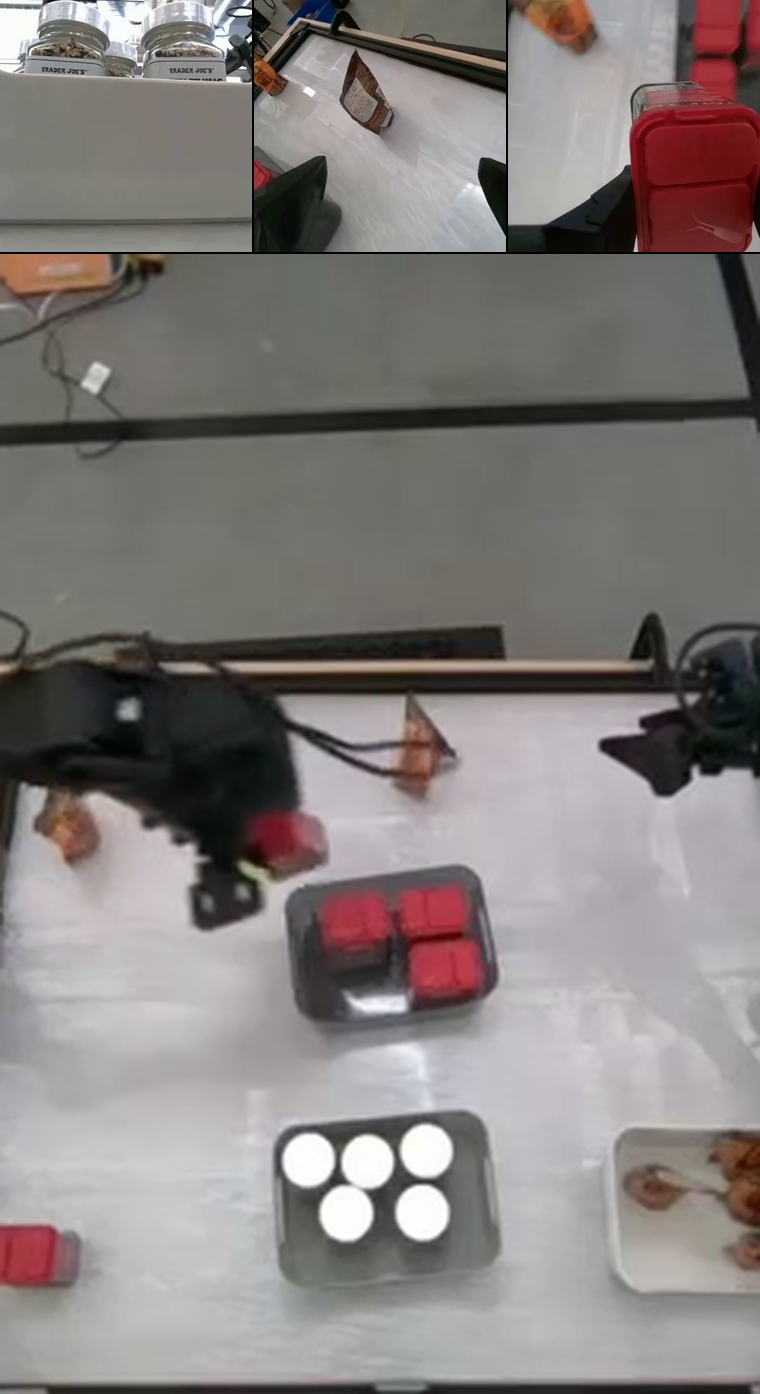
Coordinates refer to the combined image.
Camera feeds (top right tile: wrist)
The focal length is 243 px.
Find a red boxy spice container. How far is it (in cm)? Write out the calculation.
Pixel: (696, 185)
Opposite edges: (632, 175), (758, 175)
Span in pixels = 758 - 632 = 126 px
Actual span: about 4.6 cm
Depth = focal length * actual span / span in pixels = 243 * 4.6 / 126 = 8.9 cm
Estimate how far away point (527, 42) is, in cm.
35.3
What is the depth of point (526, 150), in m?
0.34
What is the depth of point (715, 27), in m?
0.26
